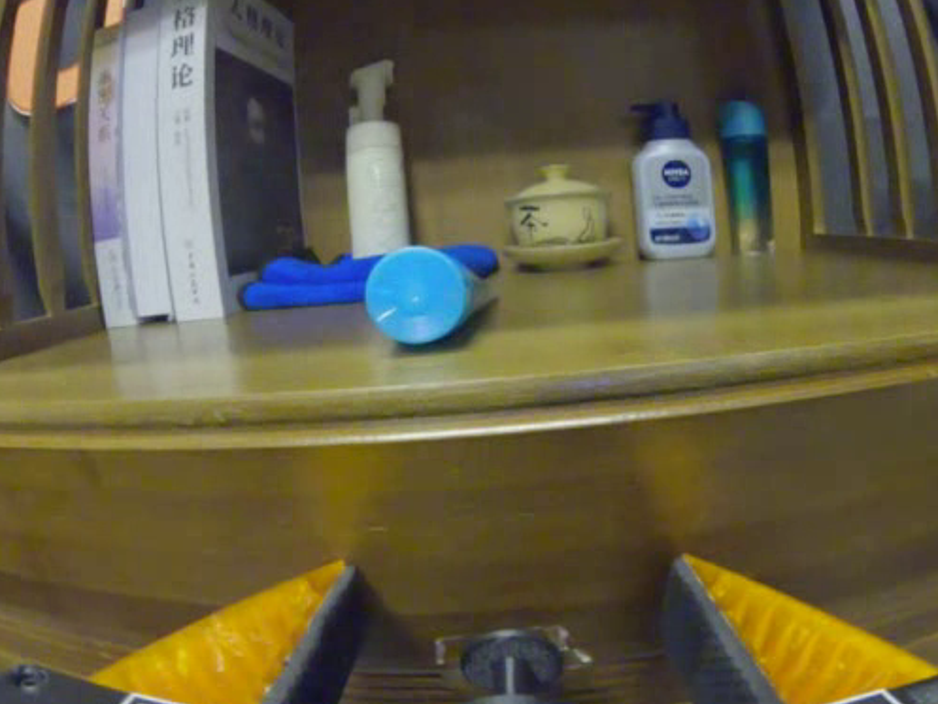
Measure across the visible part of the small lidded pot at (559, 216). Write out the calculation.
Real size ≈ 8.2 cm
Edges: (510, 217), (608, 217)
Size in pixels = 608 − 510 = 98 px
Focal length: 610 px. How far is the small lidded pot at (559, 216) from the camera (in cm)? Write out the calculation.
Depth = focal length × real size / size in pixels = 610 × 8.2 / 98 = 51.0 cm
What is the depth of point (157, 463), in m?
0.13
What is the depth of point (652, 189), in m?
0.50
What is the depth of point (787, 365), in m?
0.14
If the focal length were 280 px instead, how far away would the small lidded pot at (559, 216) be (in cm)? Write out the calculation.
Depth = focal length × real size / size in pixels = 280 × 8.2 / 98 = 23.4 cm
